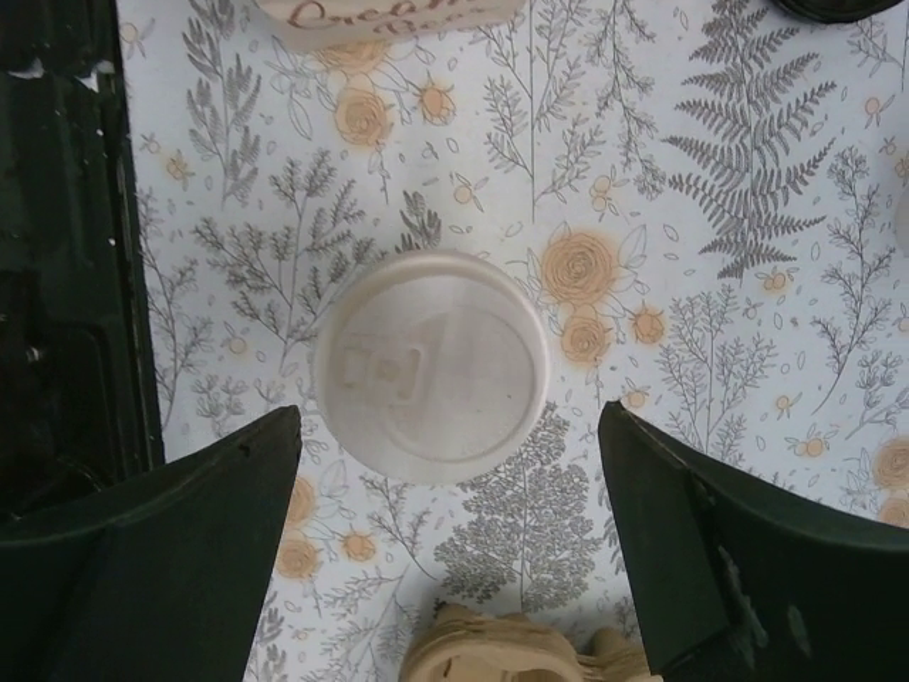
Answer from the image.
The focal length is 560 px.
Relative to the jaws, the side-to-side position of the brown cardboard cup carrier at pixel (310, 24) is 60mm to the left.
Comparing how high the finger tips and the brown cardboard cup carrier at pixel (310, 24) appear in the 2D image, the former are lower.
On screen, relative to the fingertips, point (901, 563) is lower.
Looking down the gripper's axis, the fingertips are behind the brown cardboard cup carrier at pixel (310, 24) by 169mm.
